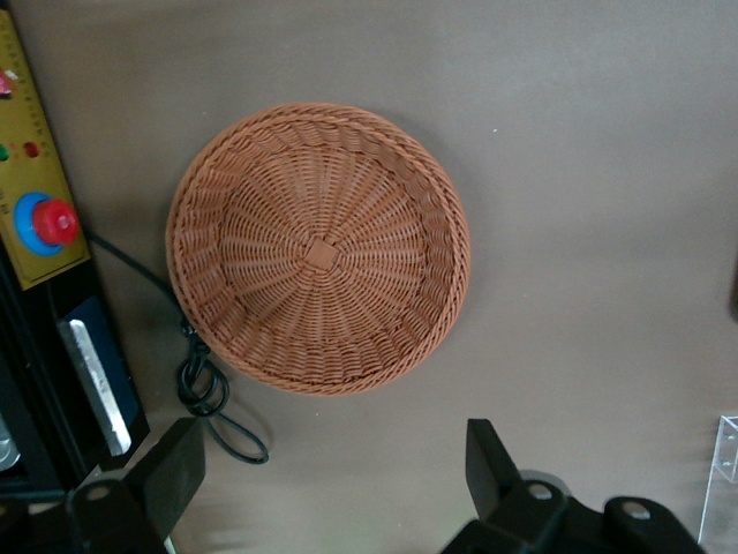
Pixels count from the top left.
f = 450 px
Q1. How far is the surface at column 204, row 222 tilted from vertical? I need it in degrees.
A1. 29 deg

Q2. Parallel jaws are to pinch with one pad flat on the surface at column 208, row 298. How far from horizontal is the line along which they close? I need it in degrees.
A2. 28 deg

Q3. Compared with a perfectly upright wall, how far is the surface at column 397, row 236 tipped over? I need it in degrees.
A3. 87 deg

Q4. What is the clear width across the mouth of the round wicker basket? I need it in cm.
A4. 27.2 cm

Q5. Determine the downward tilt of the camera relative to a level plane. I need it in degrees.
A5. 71 deg

